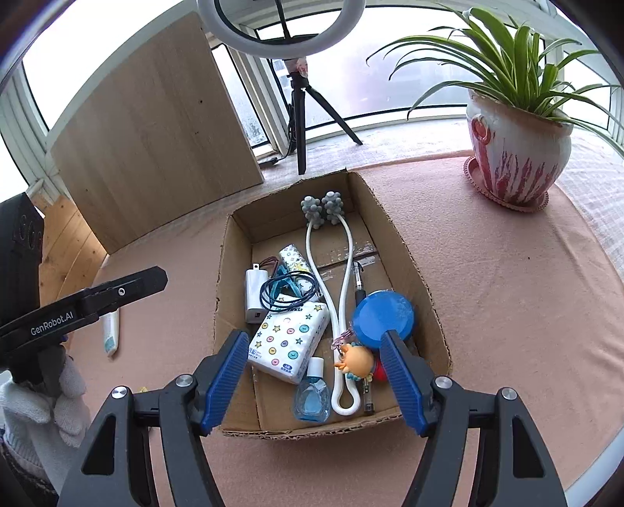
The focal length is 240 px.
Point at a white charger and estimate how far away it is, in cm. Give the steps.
Position in the image: (256, 293)
Edges: (256, 267), (256, 323)
Size in the image = 323 - 267 = 56 px
Physical size ≈ 5.8 cm
Distance = focal length · physical size / size in the image = 240 · 5.8 / 56 = 24.9 cm
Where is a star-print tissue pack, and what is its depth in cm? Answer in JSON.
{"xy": [289, 343], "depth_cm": 19.1}
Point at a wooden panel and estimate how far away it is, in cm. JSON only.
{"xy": [156, 148], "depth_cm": 36.6}
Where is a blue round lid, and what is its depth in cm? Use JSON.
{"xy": [383, 314], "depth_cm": 17.6}
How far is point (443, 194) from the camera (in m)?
0.289
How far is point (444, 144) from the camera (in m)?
0.370
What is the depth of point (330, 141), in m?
0.479
